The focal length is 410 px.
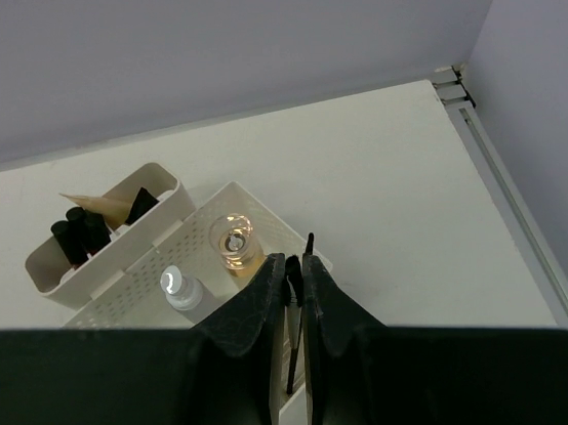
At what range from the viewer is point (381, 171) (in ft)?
1.50

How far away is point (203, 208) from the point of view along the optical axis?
13.53 inches

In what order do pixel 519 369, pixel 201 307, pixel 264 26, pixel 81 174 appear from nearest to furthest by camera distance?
1. pixel 519 369
2. pixel 201 307
3. pixel 264 26
4. pixel 81 174

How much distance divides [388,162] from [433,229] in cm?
9.5

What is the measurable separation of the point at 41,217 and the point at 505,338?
0.53m

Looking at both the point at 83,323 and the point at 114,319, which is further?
the point at 114,319

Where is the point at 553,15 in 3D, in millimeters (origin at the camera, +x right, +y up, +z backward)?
(259, 189, -376)

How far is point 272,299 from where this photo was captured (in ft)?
0.33

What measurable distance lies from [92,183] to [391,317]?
1.213ft

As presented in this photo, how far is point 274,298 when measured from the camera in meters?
0.10

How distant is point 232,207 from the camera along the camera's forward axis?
0.36 metres

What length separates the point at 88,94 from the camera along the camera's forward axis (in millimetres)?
465

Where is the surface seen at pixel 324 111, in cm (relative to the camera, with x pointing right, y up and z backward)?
(5.1, 12.8, -50.5)

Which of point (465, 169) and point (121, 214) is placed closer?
point (121, 214)

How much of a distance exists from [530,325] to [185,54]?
44.4 cm

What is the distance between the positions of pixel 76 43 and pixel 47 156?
0.17 meters

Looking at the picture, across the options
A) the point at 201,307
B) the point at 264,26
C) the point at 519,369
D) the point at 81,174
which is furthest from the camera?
the point at 81,174

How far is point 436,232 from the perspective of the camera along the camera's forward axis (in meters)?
0.42

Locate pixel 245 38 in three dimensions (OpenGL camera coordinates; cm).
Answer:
(-4.2, 19.1, -44.0)

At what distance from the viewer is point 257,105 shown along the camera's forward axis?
1.748 ft

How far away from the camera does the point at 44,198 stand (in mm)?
480

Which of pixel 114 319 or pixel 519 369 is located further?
pixel 114 319

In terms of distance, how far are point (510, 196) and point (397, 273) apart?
6.88 inches
